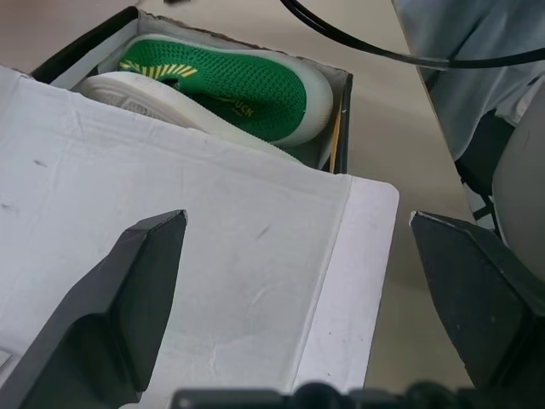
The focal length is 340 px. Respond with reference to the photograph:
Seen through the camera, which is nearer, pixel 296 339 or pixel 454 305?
pixel 454 305

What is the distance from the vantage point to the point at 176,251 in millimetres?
92

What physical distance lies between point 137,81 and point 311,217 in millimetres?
109

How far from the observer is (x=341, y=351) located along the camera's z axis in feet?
0.37

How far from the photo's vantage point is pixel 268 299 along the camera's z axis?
12.2cm

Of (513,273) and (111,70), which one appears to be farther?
(111,70)

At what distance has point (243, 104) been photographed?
0.21 meters

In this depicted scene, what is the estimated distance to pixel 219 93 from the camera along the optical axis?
204 mm

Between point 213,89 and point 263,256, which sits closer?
point 263,256

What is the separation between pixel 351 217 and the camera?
0.429 feet

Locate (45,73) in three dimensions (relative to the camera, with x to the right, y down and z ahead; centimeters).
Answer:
(-10.7, -6.3, 15.7)

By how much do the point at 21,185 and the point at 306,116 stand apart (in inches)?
5.77

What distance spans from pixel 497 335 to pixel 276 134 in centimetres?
16.4

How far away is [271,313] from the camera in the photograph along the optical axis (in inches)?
4.75

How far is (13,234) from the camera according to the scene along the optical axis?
0.12 metres

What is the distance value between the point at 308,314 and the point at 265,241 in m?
0.03

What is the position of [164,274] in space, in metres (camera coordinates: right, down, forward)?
(-0.026, 0.017, 0.082)

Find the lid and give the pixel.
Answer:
[213,256]
